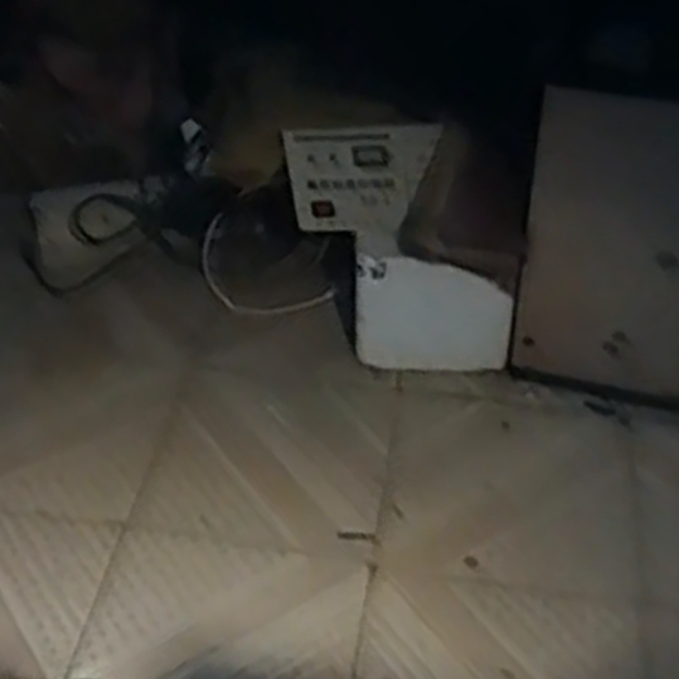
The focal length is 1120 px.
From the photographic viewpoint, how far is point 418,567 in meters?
1.35

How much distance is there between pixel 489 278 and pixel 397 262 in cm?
12.2

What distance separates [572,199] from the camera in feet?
4.75

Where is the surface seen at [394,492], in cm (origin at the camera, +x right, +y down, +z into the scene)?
(6.6, 18.8, 143.7)

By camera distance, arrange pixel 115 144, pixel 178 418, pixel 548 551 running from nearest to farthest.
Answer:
pixel 548 551 → pixel 178 418 → pixel 115 144

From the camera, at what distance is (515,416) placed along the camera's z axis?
1.55 m

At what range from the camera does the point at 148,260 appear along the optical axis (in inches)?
68.85

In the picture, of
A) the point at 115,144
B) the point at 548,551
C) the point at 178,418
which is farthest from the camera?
the point at 115,144

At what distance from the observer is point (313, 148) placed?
4.808ft

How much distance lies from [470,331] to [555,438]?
0.18m

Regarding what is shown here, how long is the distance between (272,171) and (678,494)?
66.1 cm

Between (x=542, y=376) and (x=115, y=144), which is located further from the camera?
(x=115, y=144)

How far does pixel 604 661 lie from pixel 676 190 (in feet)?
1.83

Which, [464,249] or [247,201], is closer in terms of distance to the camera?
[464,249]

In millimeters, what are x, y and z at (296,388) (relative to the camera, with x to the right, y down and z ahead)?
(-59, 64, 1552)

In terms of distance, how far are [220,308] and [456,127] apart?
1.545ft

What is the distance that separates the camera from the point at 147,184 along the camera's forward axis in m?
1.77

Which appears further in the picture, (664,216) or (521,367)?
(521,367)

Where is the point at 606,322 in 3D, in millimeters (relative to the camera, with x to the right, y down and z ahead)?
(351, -26, 1513)

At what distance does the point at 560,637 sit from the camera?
1.27m

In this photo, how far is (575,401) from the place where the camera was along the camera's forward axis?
5.149 ft

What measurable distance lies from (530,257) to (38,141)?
80.8cm

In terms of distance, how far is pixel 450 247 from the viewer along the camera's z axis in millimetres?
1446
